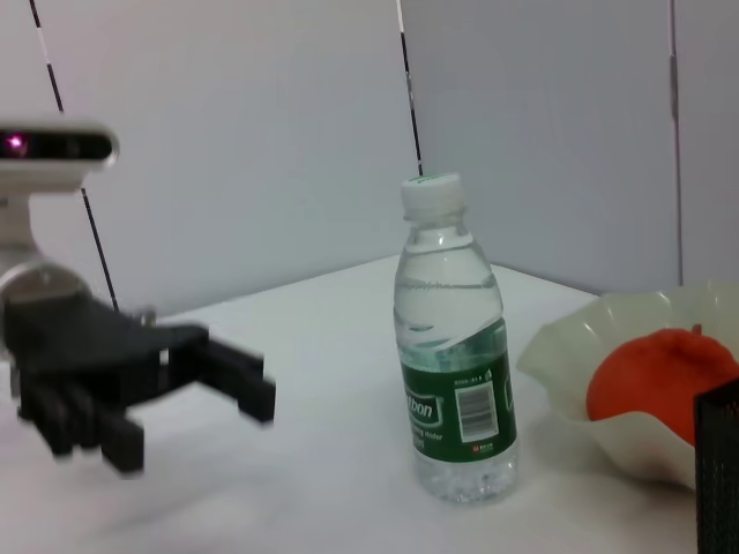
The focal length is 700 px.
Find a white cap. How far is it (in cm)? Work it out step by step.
Pixel: (432, 196)
Opposite edges: (403, 200), (461, 193)
Apparent size = sqrt((461 - 403)^2 + (200 - 193)^2) = 58 px
Real size ≈ 2.9 cm
Distance = focal length * real size / apparent size = 700 * 2.9 / 58 = 35.0 cm
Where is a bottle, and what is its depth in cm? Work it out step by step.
Pixel: (450, 326)
Opposite edges: (429, 177), (474, 501)
Apparent size = sqrt((474 - 429)^2 + (501 - 177)^2) = 327 px
Real size ≈ 17.7 cm
Distance = focal length * real size / apparent size = 700 * 17.7 / 327 = 37.9 cm
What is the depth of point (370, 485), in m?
0.418
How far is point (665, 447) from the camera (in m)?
0.334
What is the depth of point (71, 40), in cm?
72.9
